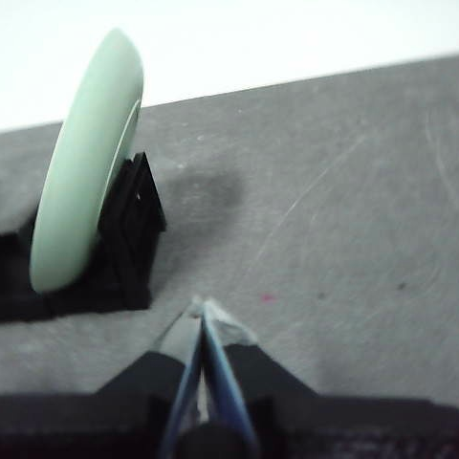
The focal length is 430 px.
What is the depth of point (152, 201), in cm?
38.7
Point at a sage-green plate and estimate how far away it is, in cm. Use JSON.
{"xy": [93, 143], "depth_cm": 24.6}
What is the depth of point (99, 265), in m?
0.33
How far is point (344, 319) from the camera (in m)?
0.28
